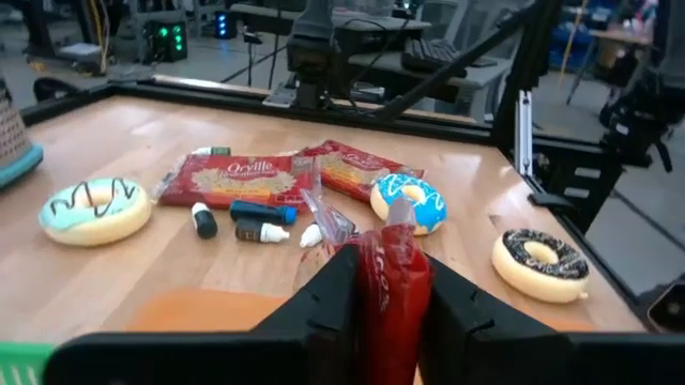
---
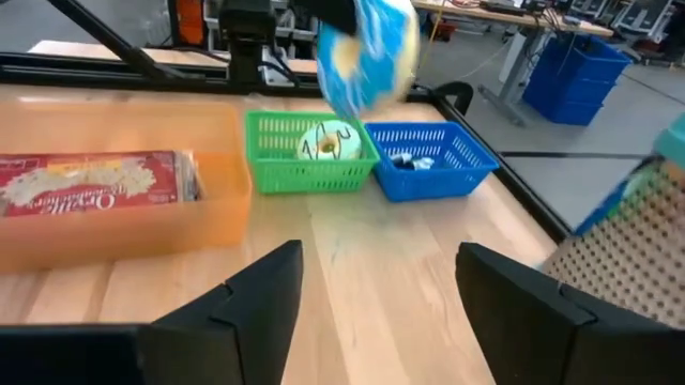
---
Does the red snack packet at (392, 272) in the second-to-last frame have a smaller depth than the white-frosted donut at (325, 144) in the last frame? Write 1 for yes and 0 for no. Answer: 1
